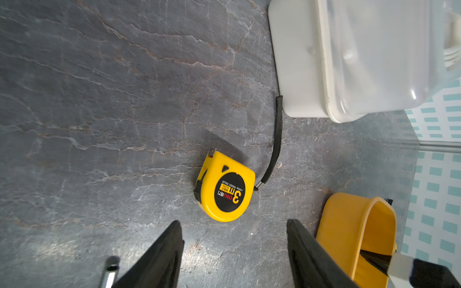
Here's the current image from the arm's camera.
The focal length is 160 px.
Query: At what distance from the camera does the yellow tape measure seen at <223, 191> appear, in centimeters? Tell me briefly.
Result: The distance from the camera to the yellow tape measure seen at <223, 191> is 14.7 centimeters.
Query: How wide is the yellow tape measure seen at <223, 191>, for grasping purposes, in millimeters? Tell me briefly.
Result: To fit around the yellow tape measure seen at <223, 191>, the fingers should spread 57 millimeters.
